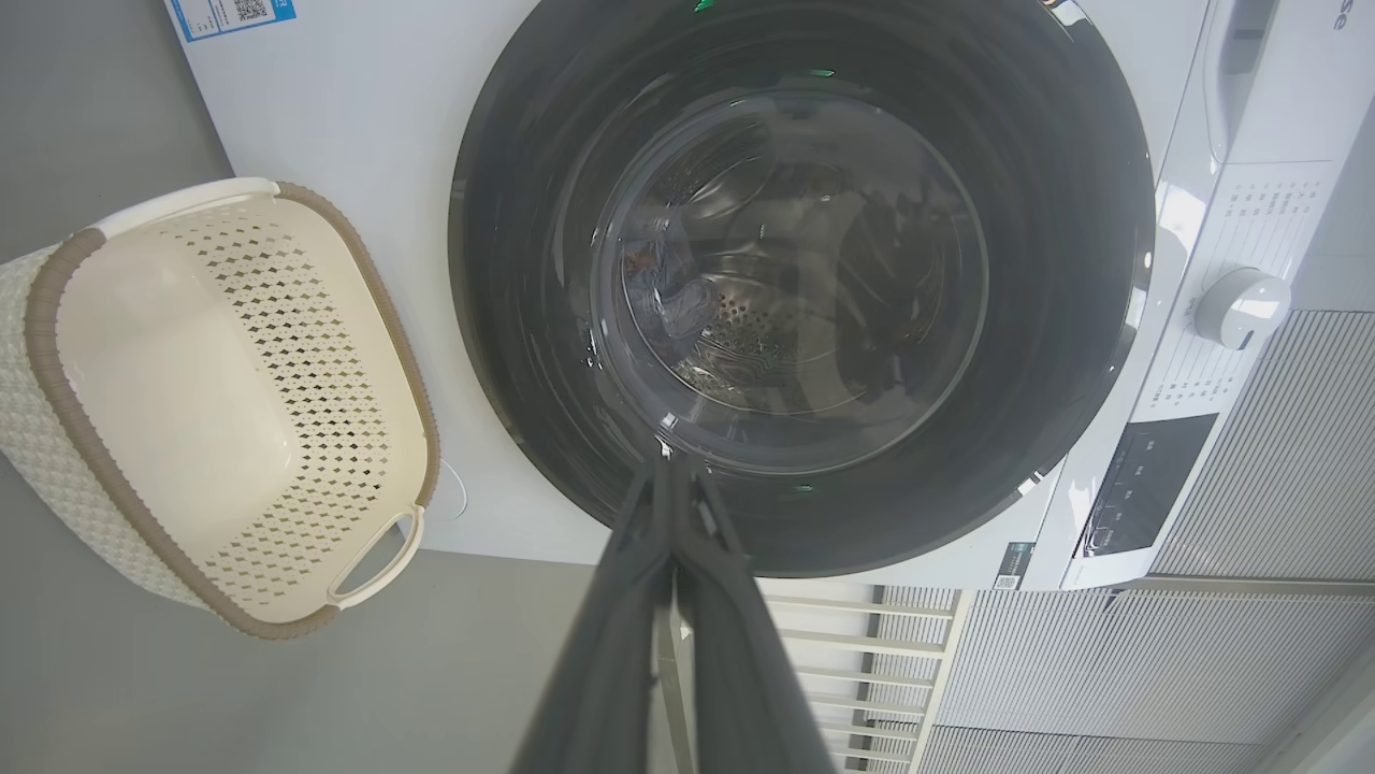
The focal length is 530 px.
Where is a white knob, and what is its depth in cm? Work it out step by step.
Pixel: (1243, 307)
Edge pixels: (1225, 346), (1260, 271)
Apparent size = √((1260 - 1225)² + (346 - 271)²) = 83 px
Real size ≈ 5.2 cm
Distance = focal length × real size / apparent size = 530 × 5.2 / 83 = 33.2 cm
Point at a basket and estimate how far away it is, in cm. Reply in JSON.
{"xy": [217, 423], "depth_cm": 42.1}
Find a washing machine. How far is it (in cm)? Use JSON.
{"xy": [856, 245], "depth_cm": 38.1}
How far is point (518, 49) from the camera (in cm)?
30.4
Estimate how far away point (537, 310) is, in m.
0.381
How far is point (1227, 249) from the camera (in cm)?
32.1
